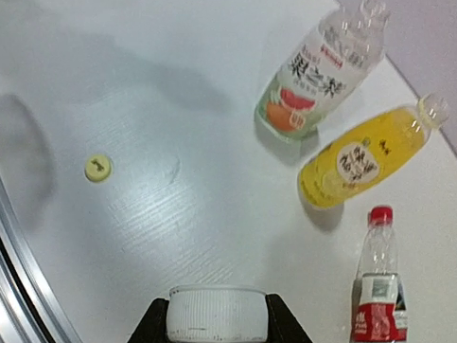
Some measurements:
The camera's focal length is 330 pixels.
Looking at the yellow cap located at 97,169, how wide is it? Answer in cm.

About 3.2 cm.

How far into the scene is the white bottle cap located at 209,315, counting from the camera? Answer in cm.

I'd estimate 7.5 cm.

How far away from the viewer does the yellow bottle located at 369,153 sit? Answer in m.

It's roughly 0.292 m from the lens.

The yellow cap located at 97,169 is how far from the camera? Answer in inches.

Maybe 14.9 in.

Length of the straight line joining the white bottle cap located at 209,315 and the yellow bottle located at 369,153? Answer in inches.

Close to 10.8 in.

